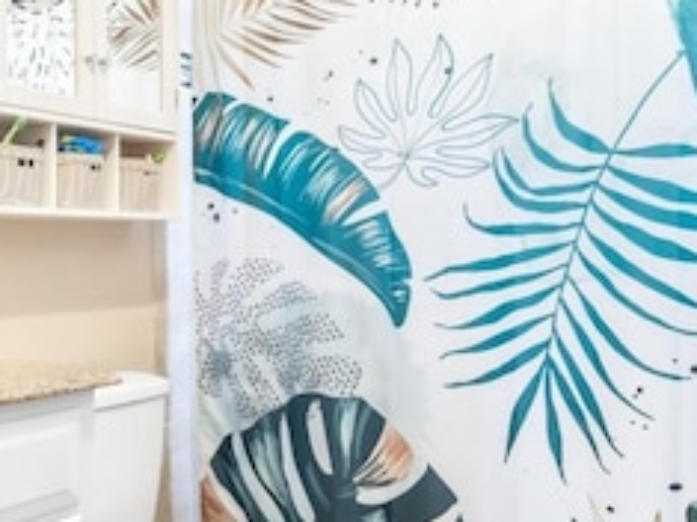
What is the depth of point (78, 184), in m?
1.852
